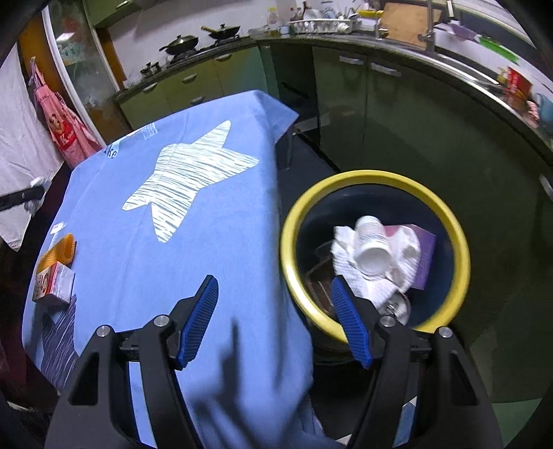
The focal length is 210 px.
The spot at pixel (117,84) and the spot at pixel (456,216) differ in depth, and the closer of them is the spot at pixel (456,216).
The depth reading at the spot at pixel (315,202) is 26.6 centimeters.
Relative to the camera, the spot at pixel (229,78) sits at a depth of 142.3 centimeters.
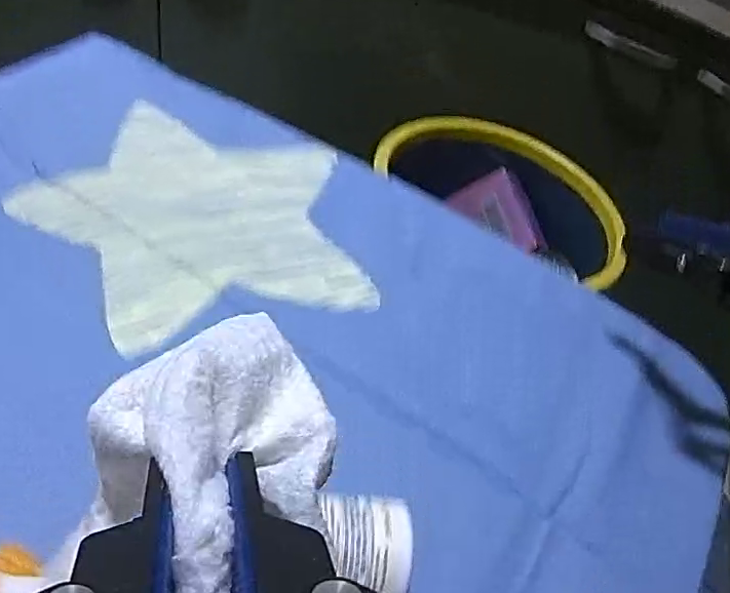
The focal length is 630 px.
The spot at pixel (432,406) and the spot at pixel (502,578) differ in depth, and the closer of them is the spot at pixel (502,578).
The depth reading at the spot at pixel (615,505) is 27.8 centimeters.
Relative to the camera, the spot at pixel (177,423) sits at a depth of 10.7 centimeters.
